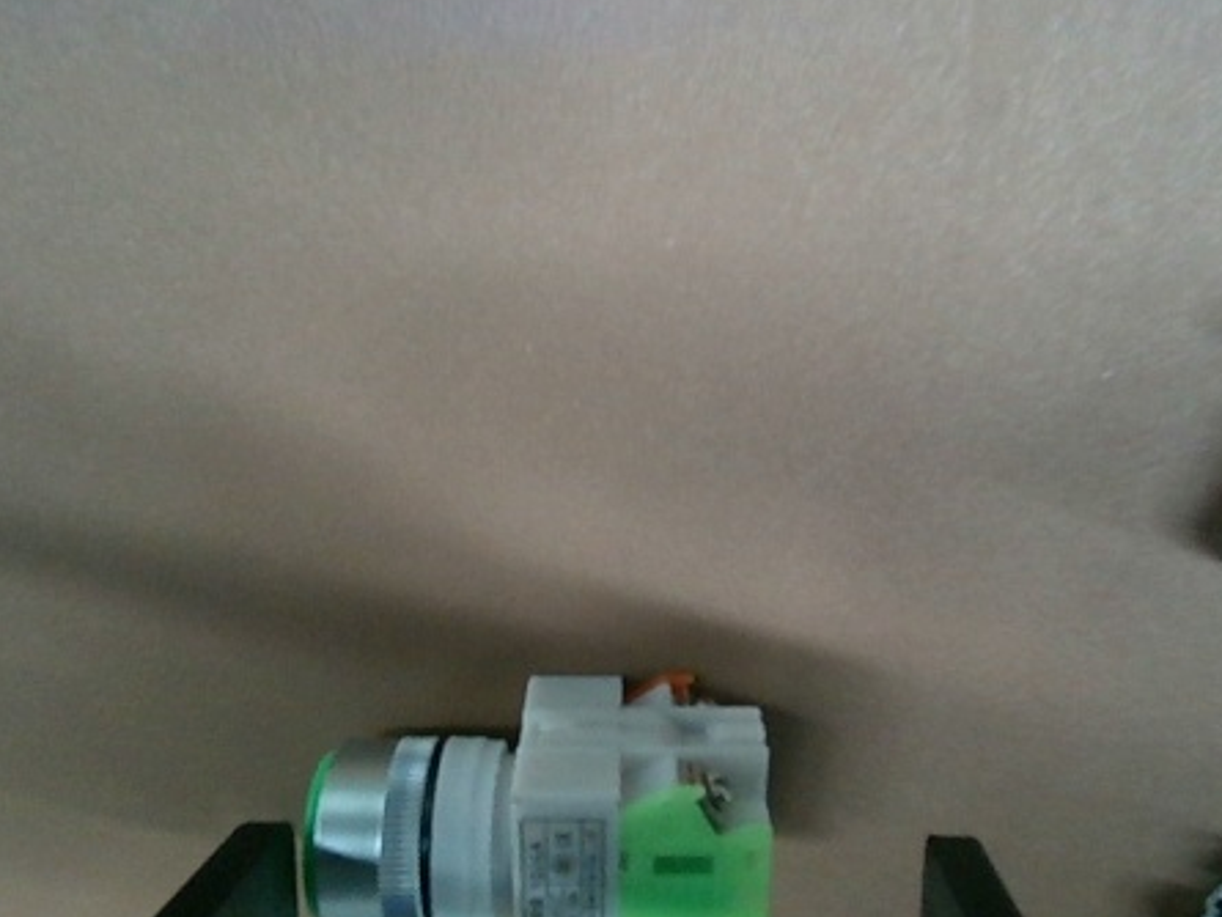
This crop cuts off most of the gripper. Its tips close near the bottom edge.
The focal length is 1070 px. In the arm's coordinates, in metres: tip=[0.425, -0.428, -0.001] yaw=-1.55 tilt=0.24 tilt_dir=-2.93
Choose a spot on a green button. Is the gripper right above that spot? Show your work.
Green button: at (561, 844)
Going straight down, the gripper lands at: (612, 897)
Offset right in the image ≈ -0.005 m
Offset up in the image ≈ 0.025 m
Image right, in the arm's axes = (cos(yaw), sin(yaw)) = (cos(-1.55), sin(-1.55)) = (0.021, -1.000)
Image up, in the arm's axes = (-sin(yaw), cos(yaw)) = (1.000, 0.021)
Move = offset right × image right + offset up × image up = -0.005 × (0.021, -1.000) + 0.025 × (1.000, 0.021) = (0.025, 0.006) m
Target = tip + move = (0.425, -0.428) + (0.025, 0.006) = (0.450, -0.422) m
Distance to move = √(0.025² + 0.006²) = 0.026 m
Lined up (within 0.02 m)? 0.026 ≥ 0.02, so no
